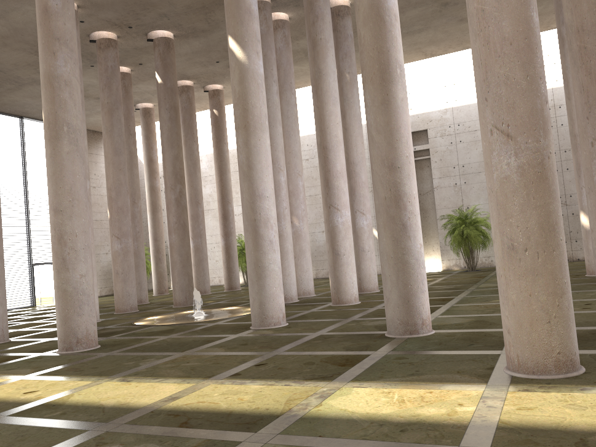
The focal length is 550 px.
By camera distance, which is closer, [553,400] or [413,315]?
[553,400]

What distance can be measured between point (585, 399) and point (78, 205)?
1005 centimetres

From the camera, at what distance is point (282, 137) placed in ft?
61.0

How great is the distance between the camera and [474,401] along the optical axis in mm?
5474

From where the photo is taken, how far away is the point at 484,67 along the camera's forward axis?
21.2 ft

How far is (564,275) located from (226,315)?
1125 centimetres

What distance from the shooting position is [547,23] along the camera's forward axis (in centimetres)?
2356

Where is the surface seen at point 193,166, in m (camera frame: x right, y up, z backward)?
(-5.10, 2.76, -26.59)

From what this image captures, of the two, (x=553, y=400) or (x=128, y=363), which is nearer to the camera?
(x=553, y=400)

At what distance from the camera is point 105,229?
34749 millimetres

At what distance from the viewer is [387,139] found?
31.7 ft

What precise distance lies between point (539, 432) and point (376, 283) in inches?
577

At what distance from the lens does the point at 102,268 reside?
34.2 m

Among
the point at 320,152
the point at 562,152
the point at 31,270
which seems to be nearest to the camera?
the point at 320,152

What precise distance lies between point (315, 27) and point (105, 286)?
24.2 meters

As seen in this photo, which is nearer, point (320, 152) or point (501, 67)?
point (501, 67)

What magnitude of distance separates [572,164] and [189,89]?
1859 cm

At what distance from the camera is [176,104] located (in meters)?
20.9

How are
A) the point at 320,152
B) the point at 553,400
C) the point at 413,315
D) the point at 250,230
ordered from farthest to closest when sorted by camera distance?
1. the point at 320,152
2. the point at 250,230
3. the point at 413,315
4. the point at 553,400

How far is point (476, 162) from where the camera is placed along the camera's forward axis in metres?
27.2

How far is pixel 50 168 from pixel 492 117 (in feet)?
30.1

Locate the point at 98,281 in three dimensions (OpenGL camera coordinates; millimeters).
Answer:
(-12340, -3567, -33764)

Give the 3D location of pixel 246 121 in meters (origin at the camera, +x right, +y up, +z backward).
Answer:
(-1.17, 2.35, -12.52)
